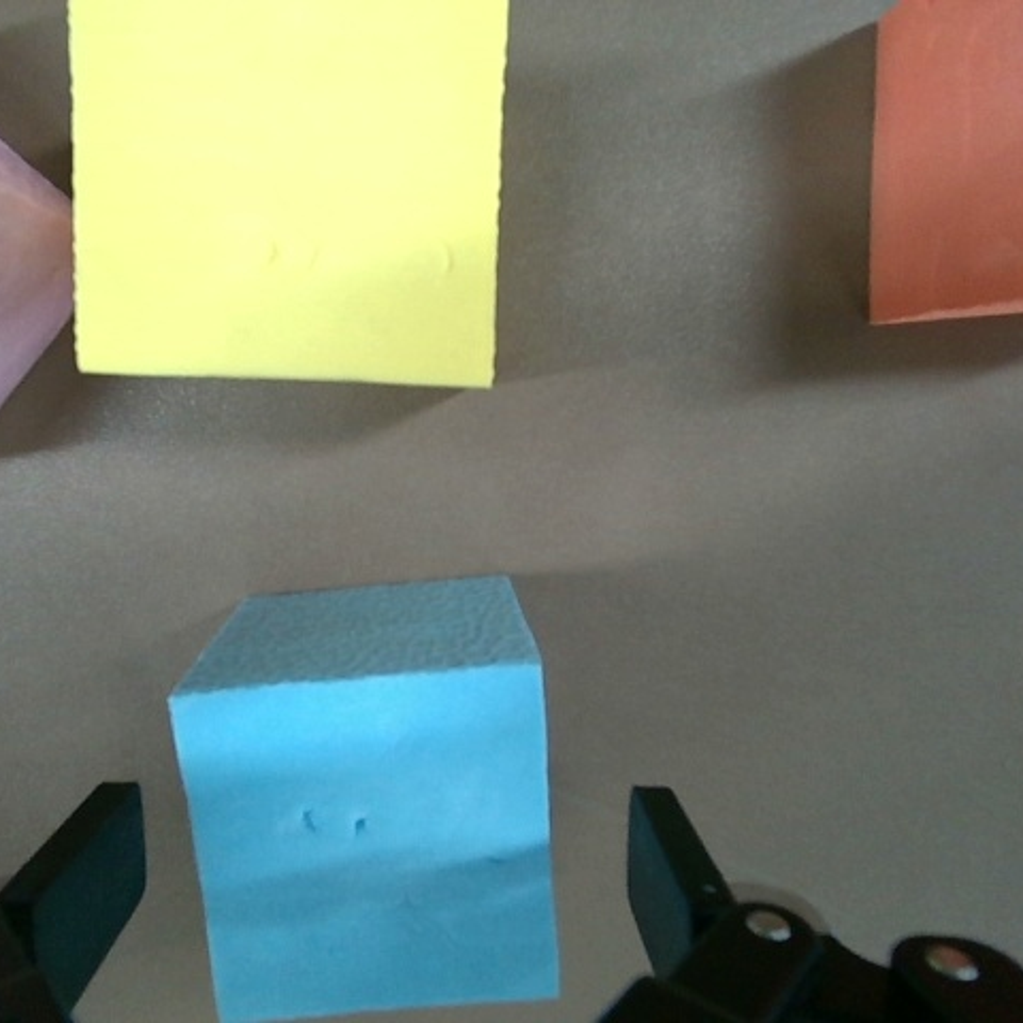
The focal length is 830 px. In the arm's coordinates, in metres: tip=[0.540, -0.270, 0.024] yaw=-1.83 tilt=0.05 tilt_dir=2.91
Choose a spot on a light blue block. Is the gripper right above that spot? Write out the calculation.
Light blue block: at (367, 800)
Where the gripper would land: (385, 832)
Error right in the picture ≈ -0.001 m
Error up in the picture ≈ 0.022 m
Picture right, in the arm's axes = (cos(yaw), sin(yaw)) = (cos(-1.83), sin(-1.83)) = (-0.256, -0.967)
Picture up, in the arm's axes = (-sin(yaw), cos(yaw)) = (0.967, -0.256)
Move = error right · picture right + error up · picture up = -0.001 · (-0.256, -0.967) + 0.022 · (0.967, -0.256) = (0.022, -0.005) m
New position = tip + move = (0.540, -0.270) + (0.022, -0.005) = (0.562, -0.275) m
Length of the move = √(0.022² + (-0.005)²) = 0.023 m
Lined up (within 0.02 m)? 0.023 ≥ 0.02, so no
